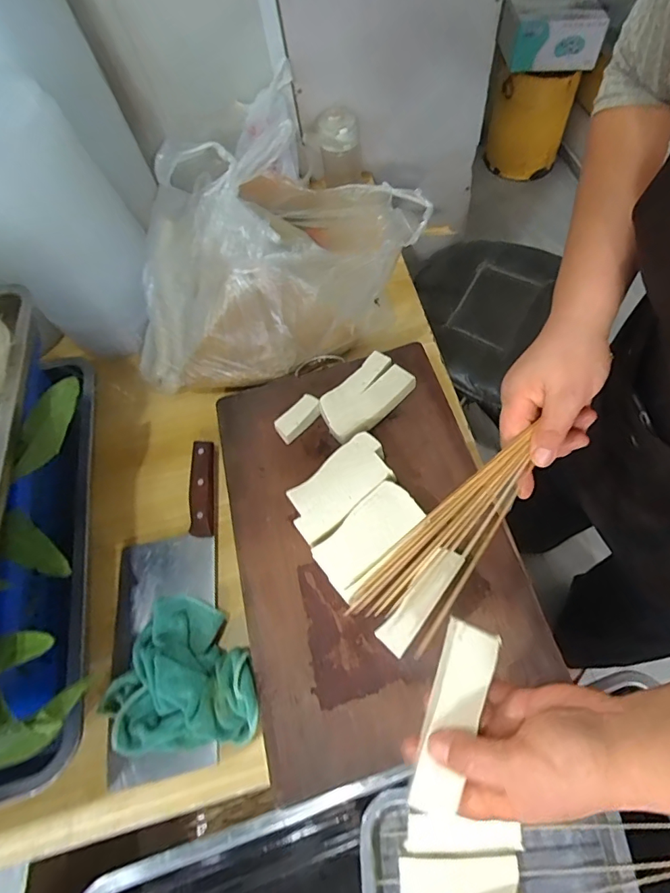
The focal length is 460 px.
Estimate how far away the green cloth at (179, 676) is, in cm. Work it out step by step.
Edge pixels: (179, 596), (179, 752)
Real size ≈ 15.9 cm
Size in pixels = 752 − 596 = 156 px
Depth = focal length × real size ÷ size in pixels = 460 × 15.9 ÷ 156 = 46.9 cm
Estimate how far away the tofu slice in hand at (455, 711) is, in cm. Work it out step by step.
Edge pixels: (476, 628), (428, 813)
Real size ≈ 13.5 cm
Size in pixels = √((476 − 428)² + (813 − 628)²) = 191 px
Depth = focal length × real size ÷ size in pixels = 460 × 13.5 ÷ 191 = 32.5 cm
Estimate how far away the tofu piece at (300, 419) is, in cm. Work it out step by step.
Edge pixels: (278, 436), (319, 400)
Real size ≈ 7.0 cm
Size in pixels = √((319 − 278)² + (436 − 400)²) = 55 px
Depth = focal length × real size ÷ size in pixels = 460 × 7.0 ÷ 55 = 58.5 cm
